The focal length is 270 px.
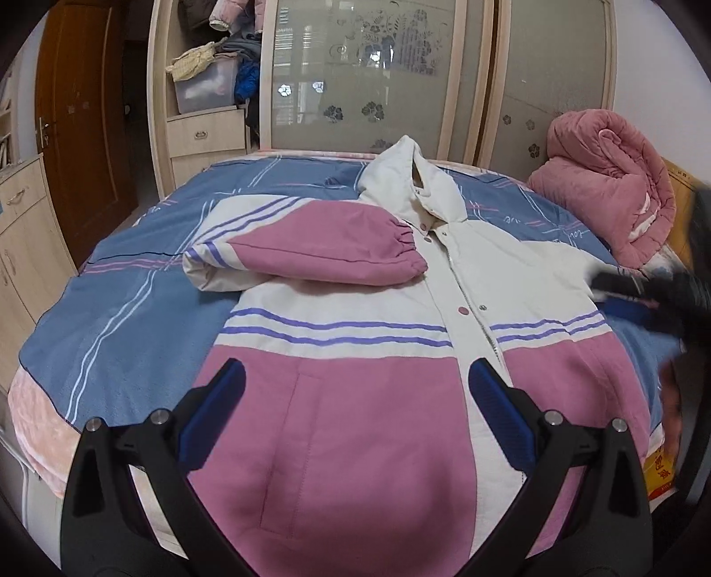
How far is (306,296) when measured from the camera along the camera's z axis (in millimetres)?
291

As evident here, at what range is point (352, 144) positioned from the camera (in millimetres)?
1065

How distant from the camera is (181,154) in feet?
3.426

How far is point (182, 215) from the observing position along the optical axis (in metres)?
0.462

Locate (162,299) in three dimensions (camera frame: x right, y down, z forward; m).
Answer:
(-0.250, 0.022, 0.288)

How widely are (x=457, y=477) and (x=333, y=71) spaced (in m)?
1.234

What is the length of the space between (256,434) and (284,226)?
0.242m

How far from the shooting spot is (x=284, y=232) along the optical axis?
1.046 ft

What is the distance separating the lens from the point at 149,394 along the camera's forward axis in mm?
184

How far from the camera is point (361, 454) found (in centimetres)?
17.7

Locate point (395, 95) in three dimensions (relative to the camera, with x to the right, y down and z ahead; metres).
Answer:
(0.162, -0.777, 0.933)

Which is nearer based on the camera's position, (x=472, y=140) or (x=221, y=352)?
(x=221, y=352)

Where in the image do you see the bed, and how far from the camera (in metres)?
[133, 284], 0.304 metres

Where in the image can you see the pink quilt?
[609,178]

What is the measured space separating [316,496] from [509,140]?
1441mm

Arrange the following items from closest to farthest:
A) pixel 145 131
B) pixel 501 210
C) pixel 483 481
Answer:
pixel 483 481 < pixel 501 210 < pixel 145 131

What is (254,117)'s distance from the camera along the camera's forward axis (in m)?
0.974

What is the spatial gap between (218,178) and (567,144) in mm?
1273
